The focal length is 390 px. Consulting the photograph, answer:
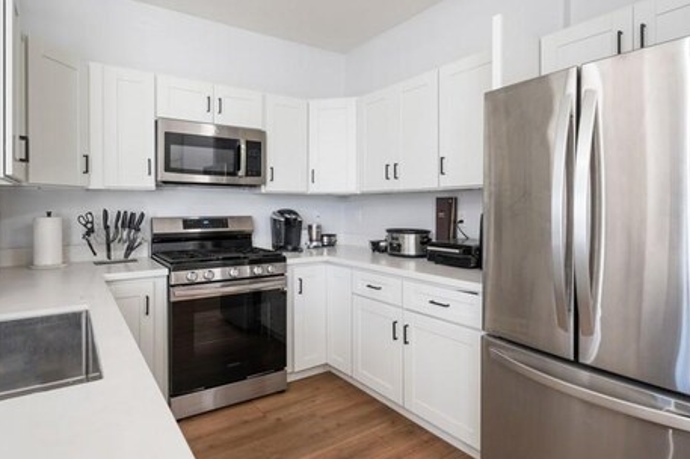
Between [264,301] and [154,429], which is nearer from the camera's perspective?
[154,429]

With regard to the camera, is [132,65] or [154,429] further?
[132,65]

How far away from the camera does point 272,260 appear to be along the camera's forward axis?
2.62 metres

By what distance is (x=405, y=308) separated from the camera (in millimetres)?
2374

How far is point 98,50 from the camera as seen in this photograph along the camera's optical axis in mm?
2519

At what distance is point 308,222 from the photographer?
3592 millimetres

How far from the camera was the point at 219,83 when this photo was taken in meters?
2.87

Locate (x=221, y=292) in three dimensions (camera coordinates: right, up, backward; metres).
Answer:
(-0.79, -0.39, -2.39)

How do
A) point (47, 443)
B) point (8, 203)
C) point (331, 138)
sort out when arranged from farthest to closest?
point (331, 138), point (8, 203), point (47, 443)

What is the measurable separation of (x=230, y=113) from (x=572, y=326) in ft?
7.95

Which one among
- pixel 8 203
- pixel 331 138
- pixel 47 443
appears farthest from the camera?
pixel 331 138

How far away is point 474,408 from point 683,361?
3.27 ft

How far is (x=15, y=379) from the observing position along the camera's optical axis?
119 cm

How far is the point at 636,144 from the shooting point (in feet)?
4.26

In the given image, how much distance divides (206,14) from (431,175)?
6.95 feet

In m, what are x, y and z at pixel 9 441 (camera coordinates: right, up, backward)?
(-0.55, -0.35, -0.60)

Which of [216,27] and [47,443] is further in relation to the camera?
[216,27]

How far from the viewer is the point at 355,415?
247 centimetres

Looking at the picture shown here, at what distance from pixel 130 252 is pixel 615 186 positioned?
2712 millimetres

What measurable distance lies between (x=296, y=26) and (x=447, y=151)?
173 centimetres

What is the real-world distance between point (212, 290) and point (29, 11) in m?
2.16

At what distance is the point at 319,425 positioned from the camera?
7.70 ft

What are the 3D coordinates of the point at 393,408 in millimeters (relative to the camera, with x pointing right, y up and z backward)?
(290, -1130, -2560)
